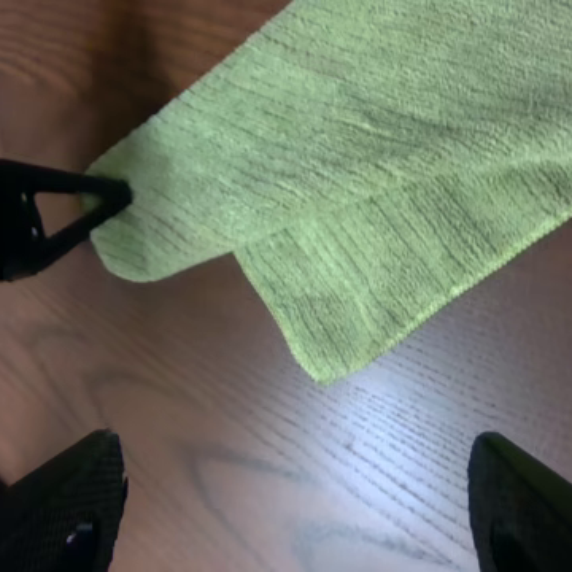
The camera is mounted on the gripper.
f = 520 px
Prompt: whats the distance gripper tips -> the green cloth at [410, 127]
Answer in millimetres.
Response: ~201 millimeters

